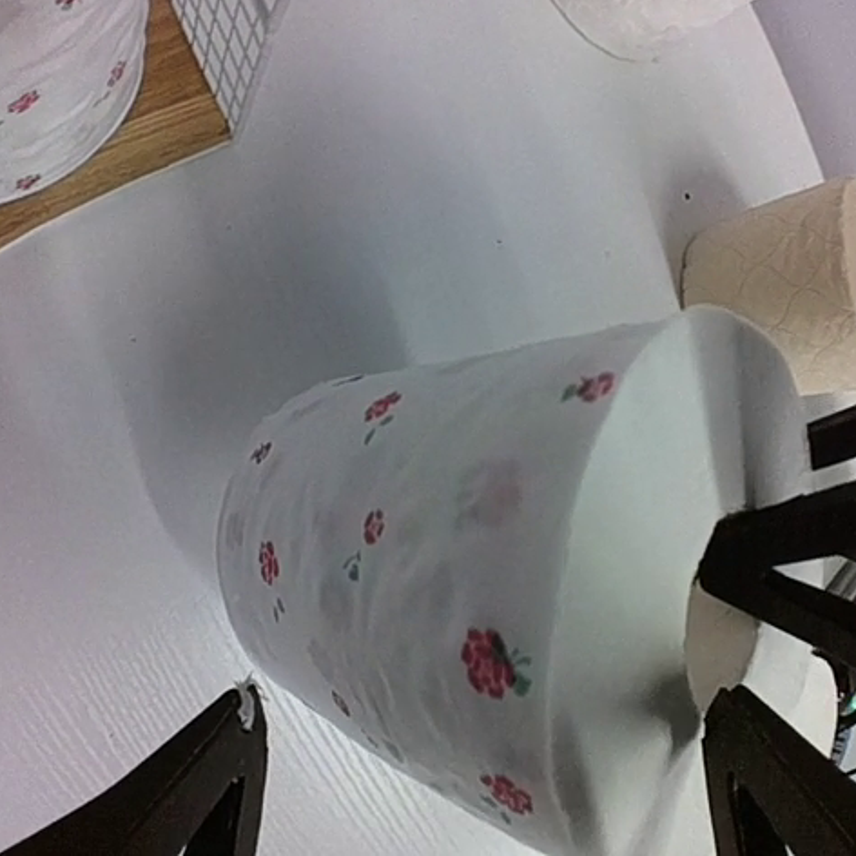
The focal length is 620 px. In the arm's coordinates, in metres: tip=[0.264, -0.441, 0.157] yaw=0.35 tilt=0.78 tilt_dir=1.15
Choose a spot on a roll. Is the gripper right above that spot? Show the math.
Roll: at (809, 265)
Where the gripper would land: (487, 729)
Offset right in the picture ≈ 0.221 m
Offset up in the picture ≈ 0.138 m
Picture right, in the arm's axes = (cos(yaw), sin(yaw)) = (cos(0.35), sin(0.35)) = (0.939, 0.343)
Picture up, in the arm's axes = (-sin(yaw), cos(yaw)) = (-0.343, 0.939)
Move = offset right × picture right + offset up × picture up = 0.221 × (0.939, 0.343) + 0.138 × (-0.343, 0.939) = (0.160, 0.205) m
New position = tip + move = (0.264, -0.441) + (0.160, 0.205) = (0.424, -0.236) m
Distance to move = √(0.160² + 0.205²) = 0.260 m
Lined up (within 0.02 m)? 0.260 ≥ 0.02, so no
